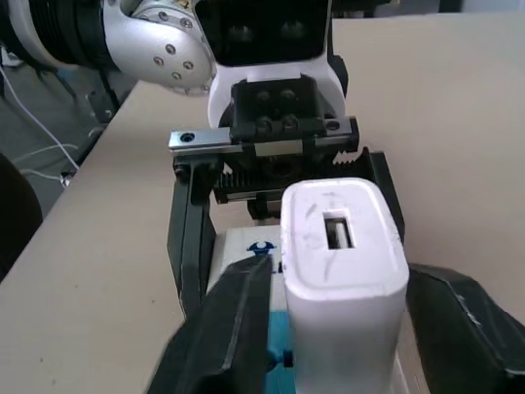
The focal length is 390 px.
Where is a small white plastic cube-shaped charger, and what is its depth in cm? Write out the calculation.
Location: (343, 307)
Opposite edges: (288, 307), (405, 294)
Span in the image = √((405 - 288)² + (307 - 294)²) = 118 px
Real span ≈ 2.5 cm
Distance from the camera = focal length · real span / span in the image = 390 · 2.5 / 118 = 8.3 cm
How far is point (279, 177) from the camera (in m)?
0.17
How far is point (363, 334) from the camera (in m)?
0.08
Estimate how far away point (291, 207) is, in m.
0.10
